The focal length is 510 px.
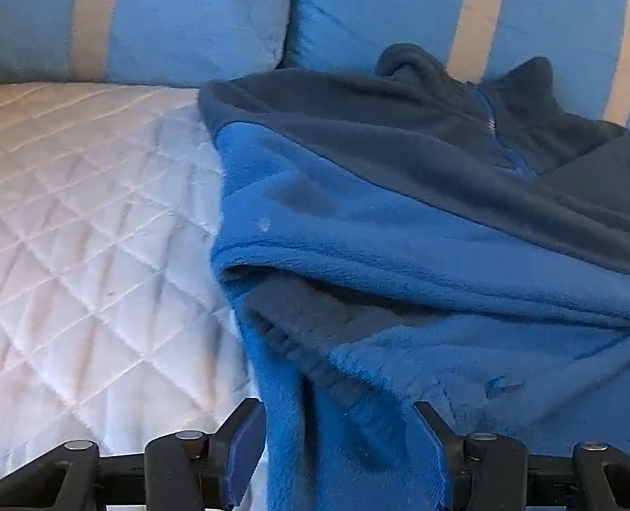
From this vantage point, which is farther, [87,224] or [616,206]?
[616,206]

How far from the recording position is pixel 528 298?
0.809ft

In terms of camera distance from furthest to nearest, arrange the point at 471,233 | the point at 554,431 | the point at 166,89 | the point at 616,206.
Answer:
the point at 166,89, the point at 616,206, the point at 471,233, the point at 554,431

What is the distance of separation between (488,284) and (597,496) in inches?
7.18

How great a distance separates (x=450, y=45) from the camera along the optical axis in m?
0.48

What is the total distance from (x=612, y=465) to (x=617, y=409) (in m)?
0.19

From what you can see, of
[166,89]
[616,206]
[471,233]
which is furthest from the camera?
[166,89]

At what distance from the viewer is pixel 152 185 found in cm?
33.7

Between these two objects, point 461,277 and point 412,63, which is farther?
point 412,63

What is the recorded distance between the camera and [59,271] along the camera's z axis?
0.863 feet

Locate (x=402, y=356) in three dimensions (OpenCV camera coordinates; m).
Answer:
(0.035, 0.040, 0.199)

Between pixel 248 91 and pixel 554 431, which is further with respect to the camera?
pixel 248 91

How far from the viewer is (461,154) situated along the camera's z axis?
343 mm

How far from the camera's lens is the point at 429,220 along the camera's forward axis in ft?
0.94

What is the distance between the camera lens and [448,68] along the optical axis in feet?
1.60

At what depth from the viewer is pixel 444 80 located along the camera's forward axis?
436mm

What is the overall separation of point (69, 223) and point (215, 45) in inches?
9.68

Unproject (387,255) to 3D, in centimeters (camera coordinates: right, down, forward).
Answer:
(3.5, 0.0, 24.3)

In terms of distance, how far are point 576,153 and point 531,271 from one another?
23.1 cm

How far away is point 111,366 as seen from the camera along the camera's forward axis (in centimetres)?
22.3

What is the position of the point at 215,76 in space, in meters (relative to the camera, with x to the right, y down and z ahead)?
(-0.096, -0.174, 0.463)

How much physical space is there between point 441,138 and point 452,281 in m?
0.19

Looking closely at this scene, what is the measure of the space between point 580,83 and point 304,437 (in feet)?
1.69
